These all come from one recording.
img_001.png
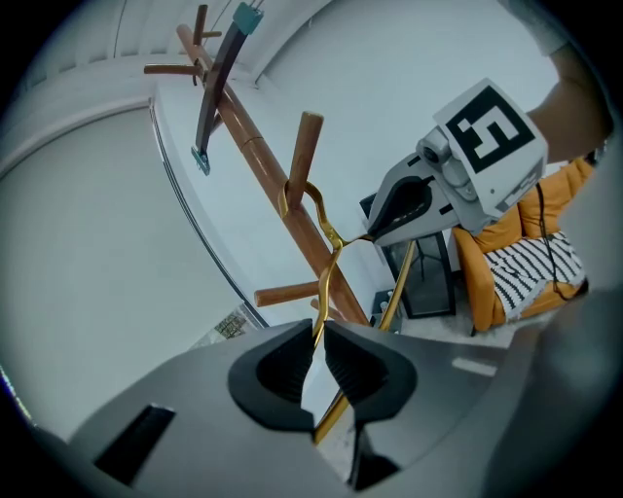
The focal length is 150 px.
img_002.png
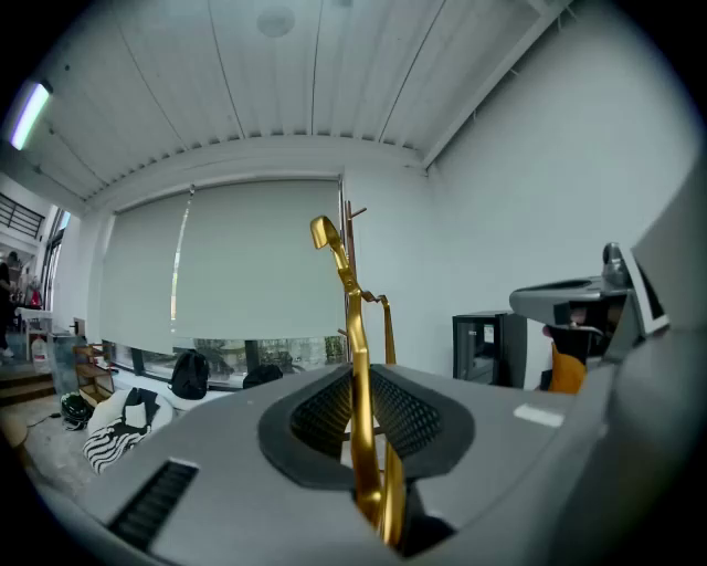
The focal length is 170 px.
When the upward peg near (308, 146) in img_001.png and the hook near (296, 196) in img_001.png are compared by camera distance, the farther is the hook.
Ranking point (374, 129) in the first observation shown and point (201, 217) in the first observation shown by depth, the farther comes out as point (374, 129) in the first observation shown.
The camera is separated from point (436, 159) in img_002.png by sixty-three inches.
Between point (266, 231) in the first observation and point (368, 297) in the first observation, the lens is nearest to point (266, 231) in the first observation.
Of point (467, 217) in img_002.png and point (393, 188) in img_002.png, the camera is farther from point (393, 188) in img_002.png.
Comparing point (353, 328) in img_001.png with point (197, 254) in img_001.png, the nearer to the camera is point (353, 328) in img_001.png.
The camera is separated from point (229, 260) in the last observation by fifty-five inches.
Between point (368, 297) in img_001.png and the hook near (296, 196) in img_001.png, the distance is fifty-eight inches.
